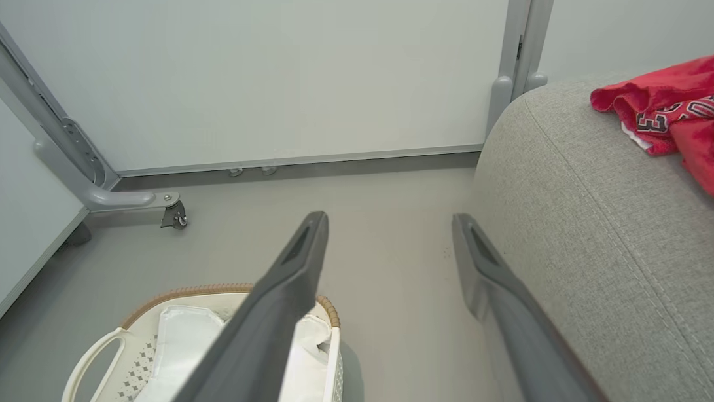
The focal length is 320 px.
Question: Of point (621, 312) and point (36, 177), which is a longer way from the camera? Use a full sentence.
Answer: Of the two, point (621, 312) and point (36, 177), the farther is point (36, 177).

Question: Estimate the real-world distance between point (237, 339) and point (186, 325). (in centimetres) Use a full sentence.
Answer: Point (237, 339) and point (186, 325) are 47.8 cm apart.

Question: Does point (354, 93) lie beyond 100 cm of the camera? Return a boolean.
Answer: False

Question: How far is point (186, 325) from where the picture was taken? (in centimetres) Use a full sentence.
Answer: As far as I can tell, point (186, 325) is 46.7 cm from the camera.

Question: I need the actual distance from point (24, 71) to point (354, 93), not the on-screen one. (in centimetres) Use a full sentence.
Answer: The Euclidean distance from point (24, 71) to point (354, 93) measures 67.6 cm.

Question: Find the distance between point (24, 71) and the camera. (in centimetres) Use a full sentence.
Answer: Point (24, 71) is at a depth of 65.7 cm.

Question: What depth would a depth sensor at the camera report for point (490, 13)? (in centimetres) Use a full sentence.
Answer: The camera's distance to point (490, 13) comes out to 54.9 cm.

